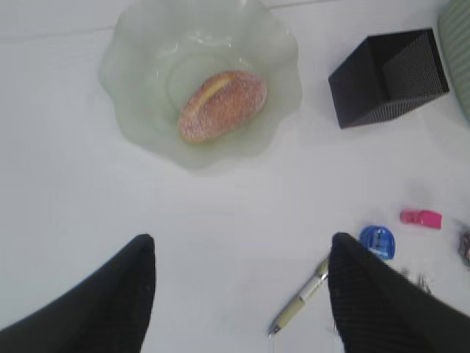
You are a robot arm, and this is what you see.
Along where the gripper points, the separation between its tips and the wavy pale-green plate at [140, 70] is 32.7 cm.
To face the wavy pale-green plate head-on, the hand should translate 11.4 cm to the left and 2.5 cm up.
